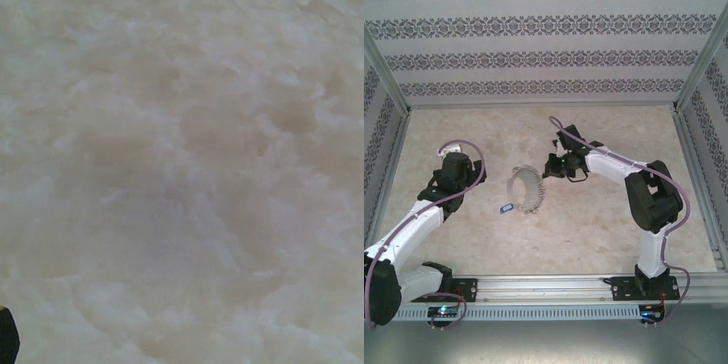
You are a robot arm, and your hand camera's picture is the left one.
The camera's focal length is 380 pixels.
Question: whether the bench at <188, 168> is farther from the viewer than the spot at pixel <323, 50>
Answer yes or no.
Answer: no

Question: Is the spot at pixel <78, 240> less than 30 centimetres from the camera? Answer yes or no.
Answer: yes

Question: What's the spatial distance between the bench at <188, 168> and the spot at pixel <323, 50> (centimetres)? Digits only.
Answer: 18.3

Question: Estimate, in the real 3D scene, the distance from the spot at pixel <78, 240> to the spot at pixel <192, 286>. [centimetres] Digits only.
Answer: 8.2

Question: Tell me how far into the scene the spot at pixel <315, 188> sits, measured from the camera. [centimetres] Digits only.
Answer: 28.1

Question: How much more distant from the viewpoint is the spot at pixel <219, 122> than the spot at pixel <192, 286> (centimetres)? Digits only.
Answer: 6.3

